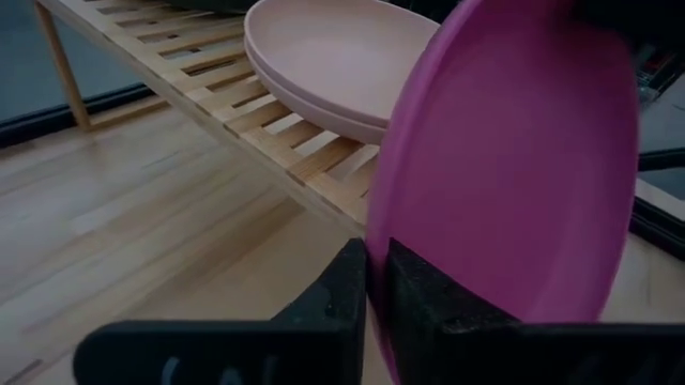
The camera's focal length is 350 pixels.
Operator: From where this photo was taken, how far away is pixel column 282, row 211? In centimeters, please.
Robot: 40.7 cm.
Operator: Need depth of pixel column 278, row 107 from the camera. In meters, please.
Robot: 0.247 m.
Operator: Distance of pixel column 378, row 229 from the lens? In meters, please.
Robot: 0.098 m.
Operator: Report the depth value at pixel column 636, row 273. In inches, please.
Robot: 18.6 in.
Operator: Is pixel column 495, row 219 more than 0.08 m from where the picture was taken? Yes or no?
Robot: Yes.
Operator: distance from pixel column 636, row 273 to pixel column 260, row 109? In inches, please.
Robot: 21.4 in.
